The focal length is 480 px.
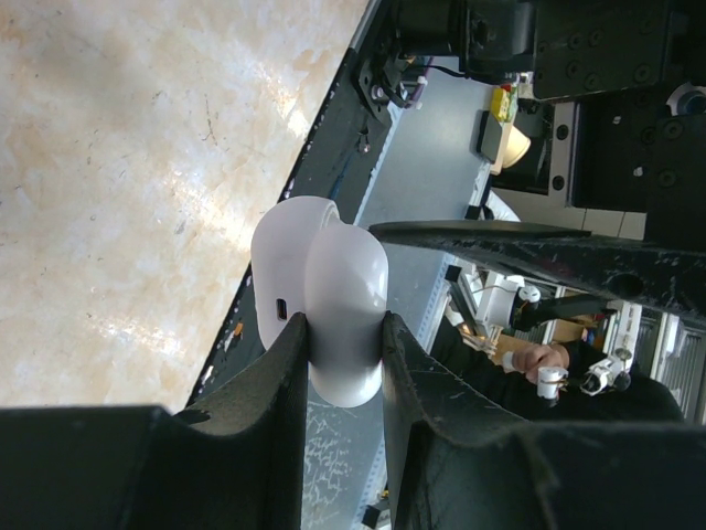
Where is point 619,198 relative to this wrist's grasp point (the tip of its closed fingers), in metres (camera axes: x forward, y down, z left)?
(0.033, -0.045, -0.104)

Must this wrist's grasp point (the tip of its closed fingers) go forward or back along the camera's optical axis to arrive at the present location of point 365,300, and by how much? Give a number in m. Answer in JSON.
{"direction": "back", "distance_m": 0.019}

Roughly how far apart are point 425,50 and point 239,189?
0.25 metres

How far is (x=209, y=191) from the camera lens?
0.31 meters

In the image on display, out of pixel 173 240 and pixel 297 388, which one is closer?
pixel 297 388

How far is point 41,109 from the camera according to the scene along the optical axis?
20.7 centimetres

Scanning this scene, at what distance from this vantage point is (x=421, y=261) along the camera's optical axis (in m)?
0.72

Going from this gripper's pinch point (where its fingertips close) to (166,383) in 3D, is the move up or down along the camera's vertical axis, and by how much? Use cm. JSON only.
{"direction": "down", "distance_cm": 5.9}

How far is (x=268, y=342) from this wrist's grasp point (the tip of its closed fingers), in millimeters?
28

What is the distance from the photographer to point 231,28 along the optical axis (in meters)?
0.29

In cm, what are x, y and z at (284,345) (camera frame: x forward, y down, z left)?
(11.7, 2.0, 1.7)

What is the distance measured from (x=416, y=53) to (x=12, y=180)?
0.38 m

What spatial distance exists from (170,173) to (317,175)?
15.9cm

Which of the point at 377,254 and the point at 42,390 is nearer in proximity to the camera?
the point at 377,254

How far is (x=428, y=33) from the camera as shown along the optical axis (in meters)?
0.45

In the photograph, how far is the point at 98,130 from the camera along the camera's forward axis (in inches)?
9.17

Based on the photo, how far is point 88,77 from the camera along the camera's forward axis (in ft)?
0.73

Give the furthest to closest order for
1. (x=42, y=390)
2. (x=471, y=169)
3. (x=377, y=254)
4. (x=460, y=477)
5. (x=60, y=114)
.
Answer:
(x=471, y=169) > (x=42, y=390) > (x=60, y=114) > (x=377, y=254) > (x=460, y=477)

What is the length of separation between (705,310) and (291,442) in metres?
0.12

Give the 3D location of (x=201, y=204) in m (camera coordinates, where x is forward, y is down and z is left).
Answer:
(0.306, -0.039, 0.098)

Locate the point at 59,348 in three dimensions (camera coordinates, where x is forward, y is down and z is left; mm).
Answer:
(240, 43, 150)

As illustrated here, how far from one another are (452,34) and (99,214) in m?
0.35

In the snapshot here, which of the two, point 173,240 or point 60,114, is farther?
point 173,240

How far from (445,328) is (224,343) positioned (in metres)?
0.74

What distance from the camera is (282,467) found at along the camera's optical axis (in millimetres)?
79

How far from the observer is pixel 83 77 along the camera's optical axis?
220 millimetres

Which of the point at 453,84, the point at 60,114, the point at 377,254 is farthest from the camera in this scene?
the point at 453,84
